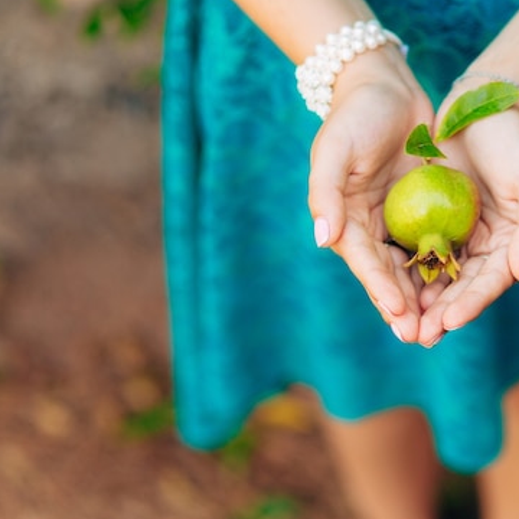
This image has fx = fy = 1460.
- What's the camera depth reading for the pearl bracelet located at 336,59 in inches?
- 31.2 inches.
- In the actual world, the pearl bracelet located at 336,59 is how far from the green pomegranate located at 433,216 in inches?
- 4.3 inches.
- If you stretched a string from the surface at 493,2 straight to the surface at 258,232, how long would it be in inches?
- 9.1 inches.
